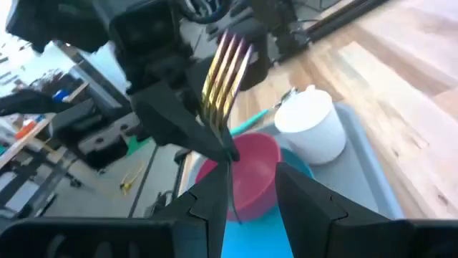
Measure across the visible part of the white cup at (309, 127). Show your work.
True size ≈ 8.0 cm
Opposite edges: (285, 138), (338, 115)
Size in the image = √((338 - 285)² + (138 - 115)²) = 58 px
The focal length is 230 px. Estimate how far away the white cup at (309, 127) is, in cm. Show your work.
Distance = focal length · true size / size in the image = 230 · 8.0 / 58 = 31.7 cm
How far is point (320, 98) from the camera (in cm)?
33.9
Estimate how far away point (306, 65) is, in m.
0.60
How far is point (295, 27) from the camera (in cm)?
65.7
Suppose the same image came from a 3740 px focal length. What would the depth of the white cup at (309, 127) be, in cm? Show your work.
Distance = focal length · true size / size in the image = 3740 · 8.0 / 58 = 515.9 cm
